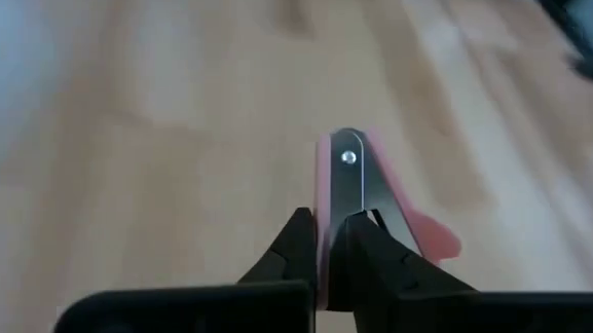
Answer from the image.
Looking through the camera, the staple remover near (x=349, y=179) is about 105 mm away.
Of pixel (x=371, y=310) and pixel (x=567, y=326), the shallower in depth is pixel (x=567, y=326).
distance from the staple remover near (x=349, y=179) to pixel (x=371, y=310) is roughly 43 mm
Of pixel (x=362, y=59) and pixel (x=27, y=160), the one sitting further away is pixel (x=362, y=59).
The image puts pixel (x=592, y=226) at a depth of 194 mm.
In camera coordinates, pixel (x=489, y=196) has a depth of 197 mm.
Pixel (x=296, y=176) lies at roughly 191 mm from the camera.
